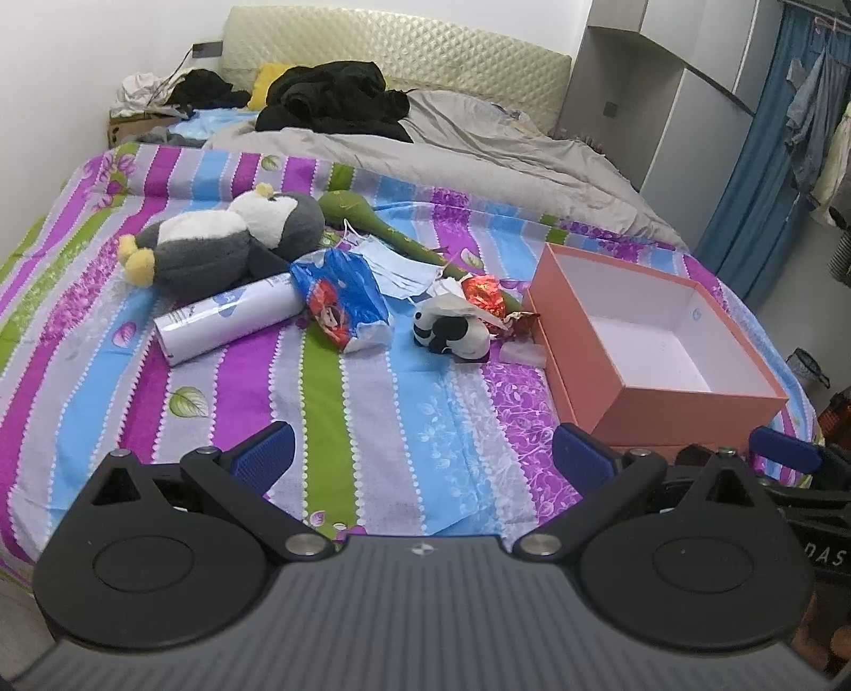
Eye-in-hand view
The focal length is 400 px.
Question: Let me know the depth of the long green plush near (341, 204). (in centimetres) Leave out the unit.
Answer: 72.0

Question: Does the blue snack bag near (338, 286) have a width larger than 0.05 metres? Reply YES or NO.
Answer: YES

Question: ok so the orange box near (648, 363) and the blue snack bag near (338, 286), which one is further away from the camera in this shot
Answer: orange box

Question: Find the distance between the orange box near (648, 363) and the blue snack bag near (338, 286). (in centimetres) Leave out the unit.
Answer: 50.6

